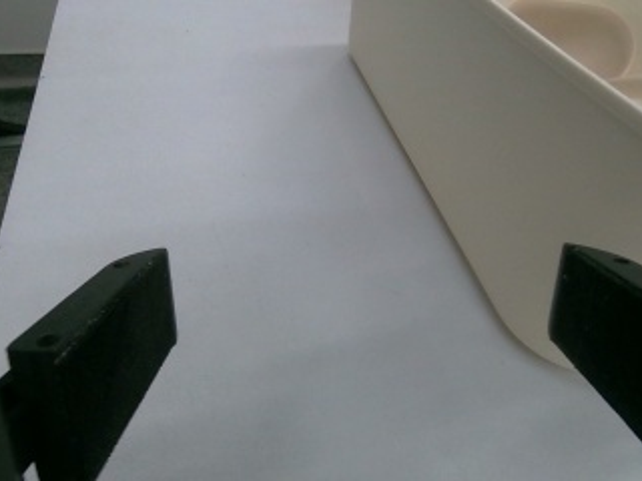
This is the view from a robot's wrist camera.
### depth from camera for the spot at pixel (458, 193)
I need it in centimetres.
18 cm.

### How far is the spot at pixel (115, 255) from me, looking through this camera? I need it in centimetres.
17 cm.

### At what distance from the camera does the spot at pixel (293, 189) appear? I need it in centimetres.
21 cm.

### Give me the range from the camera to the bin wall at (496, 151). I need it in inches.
6 in.

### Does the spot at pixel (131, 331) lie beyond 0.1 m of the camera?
No.

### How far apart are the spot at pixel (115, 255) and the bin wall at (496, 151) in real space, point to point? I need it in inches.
6 in.

